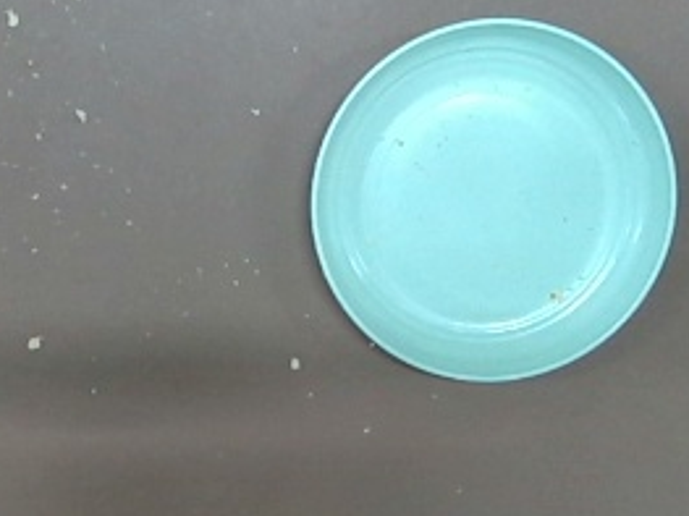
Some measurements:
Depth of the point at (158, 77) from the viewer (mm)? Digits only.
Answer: 559
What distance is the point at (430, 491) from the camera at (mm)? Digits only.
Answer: 612
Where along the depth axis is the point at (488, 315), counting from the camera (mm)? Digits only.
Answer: 593
